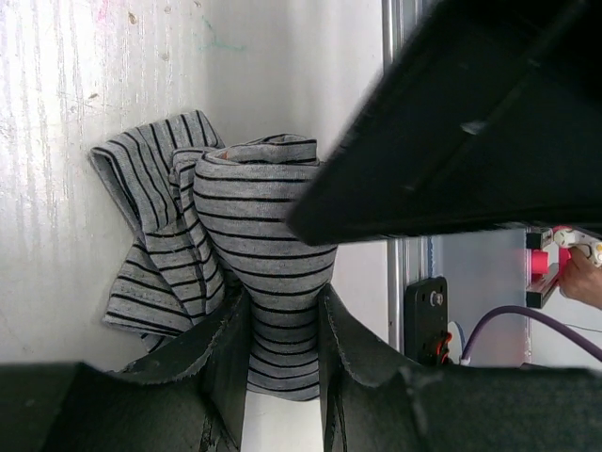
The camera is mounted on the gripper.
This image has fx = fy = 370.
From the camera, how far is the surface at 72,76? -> 11.4 centimeters.
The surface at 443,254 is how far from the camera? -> 35.6 centimeters.
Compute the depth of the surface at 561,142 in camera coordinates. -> 8.1 centimeters.
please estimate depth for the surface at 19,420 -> 3.0 centimeters.
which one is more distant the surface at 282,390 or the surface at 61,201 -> The surface at 282,390.
